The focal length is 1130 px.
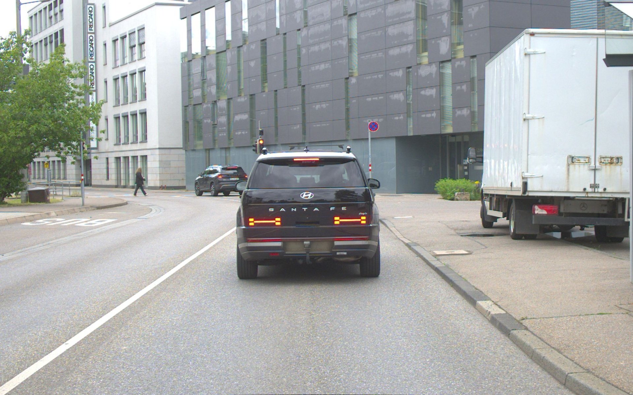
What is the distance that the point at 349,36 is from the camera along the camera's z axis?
196 ft

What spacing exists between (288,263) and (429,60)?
129 ft

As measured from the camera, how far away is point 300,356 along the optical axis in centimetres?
914

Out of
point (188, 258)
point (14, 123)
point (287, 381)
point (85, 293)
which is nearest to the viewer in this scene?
point (287, 381)

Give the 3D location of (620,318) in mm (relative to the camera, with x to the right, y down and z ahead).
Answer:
(2760, 1118, 10180)

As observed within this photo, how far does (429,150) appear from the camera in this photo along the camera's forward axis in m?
55.0

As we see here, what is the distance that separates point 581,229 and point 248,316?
393 inches

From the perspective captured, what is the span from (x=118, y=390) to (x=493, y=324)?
4.27 metres

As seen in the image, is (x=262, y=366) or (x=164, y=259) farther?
(x=164, y=259)

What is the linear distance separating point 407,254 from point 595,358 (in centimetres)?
1035

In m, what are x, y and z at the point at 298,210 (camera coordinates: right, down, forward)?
(-0.19, 0.21, 13.71)

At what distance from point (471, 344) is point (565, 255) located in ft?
23.8

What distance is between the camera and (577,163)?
17.7m

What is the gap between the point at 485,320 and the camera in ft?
36.2

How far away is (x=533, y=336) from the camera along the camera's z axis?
953cm

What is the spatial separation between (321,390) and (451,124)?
1710 inches

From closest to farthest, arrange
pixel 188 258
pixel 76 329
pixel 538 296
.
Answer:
pixel 76 329, pixel 538 296, pixel 188 258

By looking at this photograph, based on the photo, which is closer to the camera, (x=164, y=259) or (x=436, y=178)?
(x=164, y=259)

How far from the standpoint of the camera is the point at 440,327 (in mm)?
10552

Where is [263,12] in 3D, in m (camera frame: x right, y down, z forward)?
(-3.19, -11.25, 70.62)

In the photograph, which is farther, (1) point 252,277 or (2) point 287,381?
(1) point 252,277

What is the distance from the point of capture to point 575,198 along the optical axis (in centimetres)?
1813

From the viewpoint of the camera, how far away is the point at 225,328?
10647 millimetres
